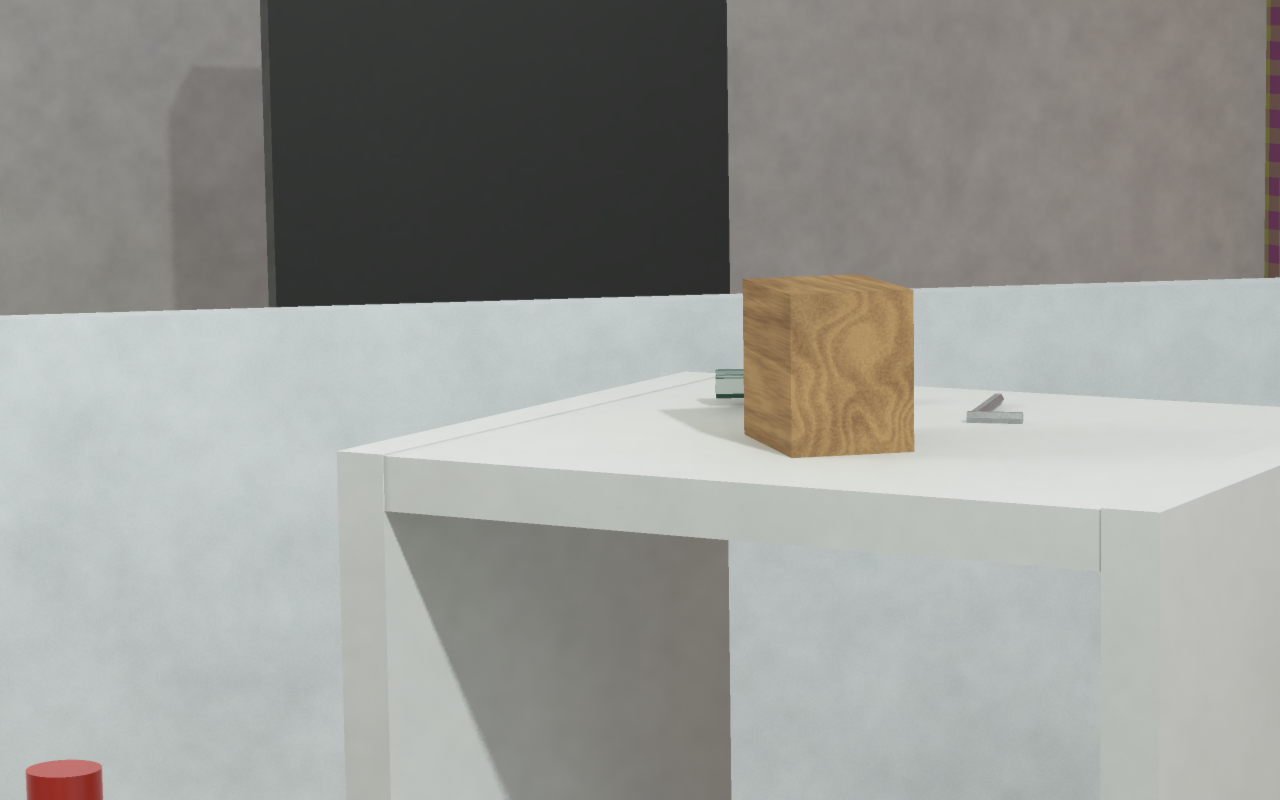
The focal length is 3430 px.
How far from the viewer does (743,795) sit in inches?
63.76

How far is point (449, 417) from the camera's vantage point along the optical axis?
1.576m

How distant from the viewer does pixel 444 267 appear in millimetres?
3044

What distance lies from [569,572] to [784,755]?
494mm

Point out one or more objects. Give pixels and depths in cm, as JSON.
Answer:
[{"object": "block", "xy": [828, 365], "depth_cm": 103.0}]

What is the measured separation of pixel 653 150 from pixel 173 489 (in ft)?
5.039

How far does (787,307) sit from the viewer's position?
1.028m

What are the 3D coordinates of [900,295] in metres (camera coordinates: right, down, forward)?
(0.078, -0.031, 1.033)

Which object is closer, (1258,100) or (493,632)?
(493,632)

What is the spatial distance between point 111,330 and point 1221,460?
2.217 feet

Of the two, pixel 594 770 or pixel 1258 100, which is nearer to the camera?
pixel 594 770

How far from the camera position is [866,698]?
162.2 centimetres

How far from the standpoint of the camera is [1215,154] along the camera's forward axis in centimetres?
426.1

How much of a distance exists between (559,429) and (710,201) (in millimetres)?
1982

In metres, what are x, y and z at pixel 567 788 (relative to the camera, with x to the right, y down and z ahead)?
(-0.024, 0.131, 1.153)

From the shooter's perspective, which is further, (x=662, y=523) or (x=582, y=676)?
(x=582, y=676)

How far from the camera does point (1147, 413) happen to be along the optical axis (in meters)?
1.117

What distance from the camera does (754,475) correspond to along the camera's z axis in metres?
0.999
